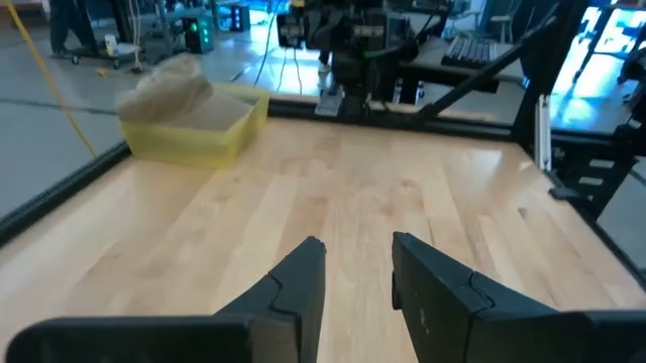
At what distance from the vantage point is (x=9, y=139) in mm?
2386

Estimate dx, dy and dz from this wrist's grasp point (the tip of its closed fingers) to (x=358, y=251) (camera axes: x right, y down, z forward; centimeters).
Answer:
(3.0, 6.2, 28.7)

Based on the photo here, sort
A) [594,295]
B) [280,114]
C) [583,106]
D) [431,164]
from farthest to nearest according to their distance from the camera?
[583,106] → [280,114] → [431,164] → [594,295]

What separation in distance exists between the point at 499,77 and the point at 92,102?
11.538 feet

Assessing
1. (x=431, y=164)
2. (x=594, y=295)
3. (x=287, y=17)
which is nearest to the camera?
(x=594, y=295)

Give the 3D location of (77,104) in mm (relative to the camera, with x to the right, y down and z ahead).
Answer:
(-2324, -753, 3021)

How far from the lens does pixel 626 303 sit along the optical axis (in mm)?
354

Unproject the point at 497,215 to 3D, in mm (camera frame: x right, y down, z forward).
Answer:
(251, 45, 475)

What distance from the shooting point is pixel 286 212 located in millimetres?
452

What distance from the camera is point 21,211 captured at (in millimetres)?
394

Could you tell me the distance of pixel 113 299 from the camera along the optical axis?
318mm

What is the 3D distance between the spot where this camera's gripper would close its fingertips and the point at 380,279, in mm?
269

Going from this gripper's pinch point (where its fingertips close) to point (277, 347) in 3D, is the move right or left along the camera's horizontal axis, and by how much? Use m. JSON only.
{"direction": "left", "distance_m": 0.017}

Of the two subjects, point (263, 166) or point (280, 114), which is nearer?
point (263, 166)

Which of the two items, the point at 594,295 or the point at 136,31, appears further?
the point at 136,31

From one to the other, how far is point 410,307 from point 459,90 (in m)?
0.658

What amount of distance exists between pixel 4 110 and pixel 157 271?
3.662 m

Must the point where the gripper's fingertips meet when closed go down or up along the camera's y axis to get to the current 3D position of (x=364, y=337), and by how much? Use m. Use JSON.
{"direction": "down", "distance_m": 0.123}

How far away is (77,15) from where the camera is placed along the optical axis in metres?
3.954

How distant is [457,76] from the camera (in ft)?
3.146

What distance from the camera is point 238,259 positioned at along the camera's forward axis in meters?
0.374

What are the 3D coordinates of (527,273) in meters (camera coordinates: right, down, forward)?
(0.237, 0.105, 0.381)

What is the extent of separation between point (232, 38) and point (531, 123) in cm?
567.1

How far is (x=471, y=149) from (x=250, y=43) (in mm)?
5375

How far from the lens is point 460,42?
3.906 feet

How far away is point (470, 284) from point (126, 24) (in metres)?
5.328

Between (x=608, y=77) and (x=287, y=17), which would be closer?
(x=287, y=17)
